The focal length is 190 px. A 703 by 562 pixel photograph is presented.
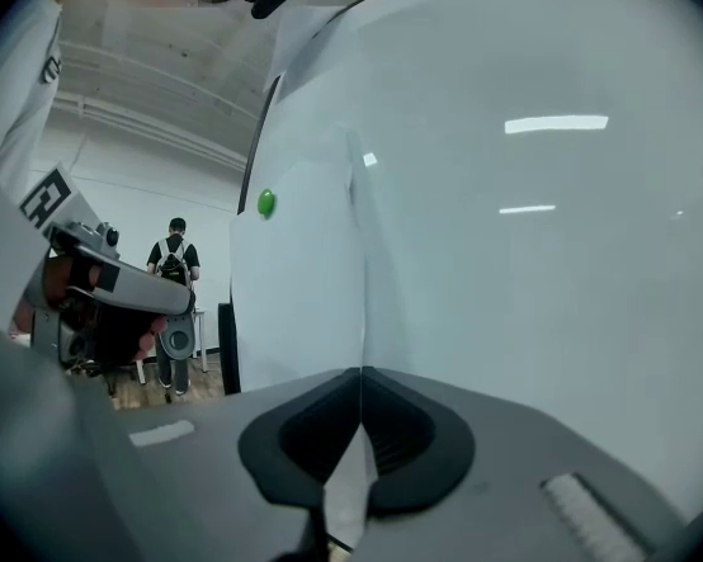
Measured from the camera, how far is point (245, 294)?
8.79 inches

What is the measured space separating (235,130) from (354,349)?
131.48 inches

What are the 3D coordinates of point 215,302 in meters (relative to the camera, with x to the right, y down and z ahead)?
(-1.897, 0.314, 2.380)

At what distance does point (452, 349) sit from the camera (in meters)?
0.086

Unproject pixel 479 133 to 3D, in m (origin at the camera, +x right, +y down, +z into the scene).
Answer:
(0.070, -0.082, 0.077)

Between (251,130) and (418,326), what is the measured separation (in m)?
3.314

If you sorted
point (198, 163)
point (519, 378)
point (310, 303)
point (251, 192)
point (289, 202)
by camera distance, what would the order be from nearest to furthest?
point (519, 378) < point (310, 303) < point (289, 202) < point (251, 192) < point (198, 163)

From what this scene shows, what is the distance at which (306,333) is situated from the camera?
151mm

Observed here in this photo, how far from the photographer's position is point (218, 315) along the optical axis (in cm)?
25.5

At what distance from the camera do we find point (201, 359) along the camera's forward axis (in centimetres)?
189.0

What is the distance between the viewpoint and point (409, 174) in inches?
4.05

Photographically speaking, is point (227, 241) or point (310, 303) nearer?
point (310, 303)

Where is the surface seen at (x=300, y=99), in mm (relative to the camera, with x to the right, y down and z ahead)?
(-70, -234, 187)

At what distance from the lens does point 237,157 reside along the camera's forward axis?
213.2 centimetres

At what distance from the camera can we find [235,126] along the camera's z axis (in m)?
1.984

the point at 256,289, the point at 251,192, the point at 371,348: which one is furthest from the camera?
the point at 251,192

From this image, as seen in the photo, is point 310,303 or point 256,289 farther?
point 256,289

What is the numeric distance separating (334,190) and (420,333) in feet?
0.385

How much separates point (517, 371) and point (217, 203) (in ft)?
10.818

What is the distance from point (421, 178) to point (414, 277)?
0.058 m

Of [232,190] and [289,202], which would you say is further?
[232,190]

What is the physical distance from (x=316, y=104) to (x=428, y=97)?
0.136m

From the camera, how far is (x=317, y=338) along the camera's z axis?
0.142 m
